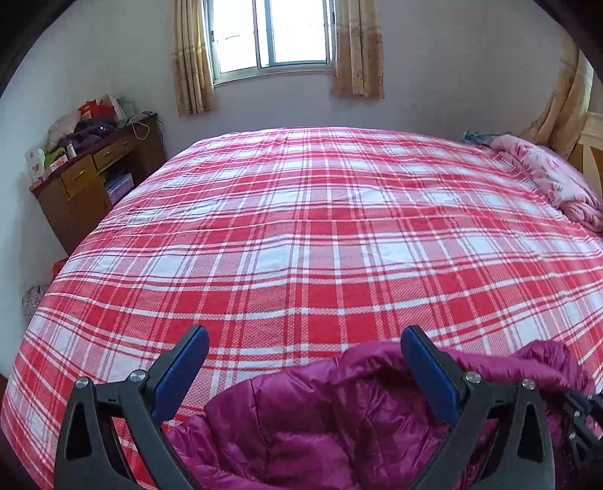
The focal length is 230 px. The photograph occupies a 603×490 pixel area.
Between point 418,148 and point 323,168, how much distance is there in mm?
378

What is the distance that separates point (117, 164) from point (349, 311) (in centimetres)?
187.1

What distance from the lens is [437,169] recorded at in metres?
0.485

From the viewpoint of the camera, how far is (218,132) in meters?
1.502

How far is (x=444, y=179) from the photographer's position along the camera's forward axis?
440 mm

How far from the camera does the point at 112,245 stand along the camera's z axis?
33.0 cm

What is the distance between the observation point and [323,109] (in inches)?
53.60

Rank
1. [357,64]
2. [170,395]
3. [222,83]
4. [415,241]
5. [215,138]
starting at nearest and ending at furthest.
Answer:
[170,395], [415,241], [215,138], [357,64], [222,83]

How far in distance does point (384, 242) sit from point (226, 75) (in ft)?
5.877

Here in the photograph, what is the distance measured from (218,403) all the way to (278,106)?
1.711 m

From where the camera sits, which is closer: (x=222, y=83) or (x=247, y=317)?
(x=247, y=317)

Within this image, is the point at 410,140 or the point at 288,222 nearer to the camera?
the point at 288,222

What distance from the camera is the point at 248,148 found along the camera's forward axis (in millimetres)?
644

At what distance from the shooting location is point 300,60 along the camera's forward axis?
1.170 m

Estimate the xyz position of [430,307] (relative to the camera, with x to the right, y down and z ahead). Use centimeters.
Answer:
(13.2, 4.9, 21.5)

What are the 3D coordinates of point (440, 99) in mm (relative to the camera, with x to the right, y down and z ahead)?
(956, -1132, 1129)

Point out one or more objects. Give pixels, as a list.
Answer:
- folded pink blanket (546,181)
- window (271,34)
- wooden table (90,181)

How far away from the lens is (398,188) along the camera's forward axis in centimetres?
40.5
